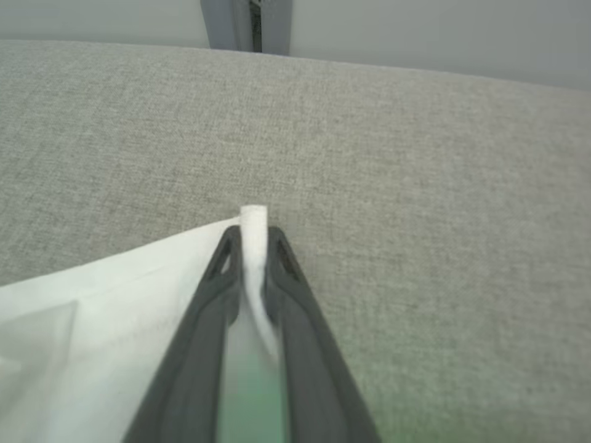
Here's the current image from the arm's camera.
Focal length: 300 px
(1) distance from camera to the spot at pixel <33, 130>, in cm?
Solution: 13.0 cm.
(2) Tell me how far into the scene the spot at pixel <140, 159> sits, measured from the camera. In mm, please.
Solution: 129 mm.
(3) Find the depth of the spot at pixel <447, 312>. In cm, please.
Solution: 11.4 cm.
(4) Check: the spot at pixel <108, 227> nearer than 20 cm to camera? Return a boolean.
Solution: True
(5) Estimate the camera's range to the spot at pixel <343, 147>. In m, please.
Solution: 0.144 m.
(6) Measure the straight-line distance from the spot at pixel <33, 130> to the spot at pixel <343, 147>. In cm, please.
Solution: 15.1 cm.
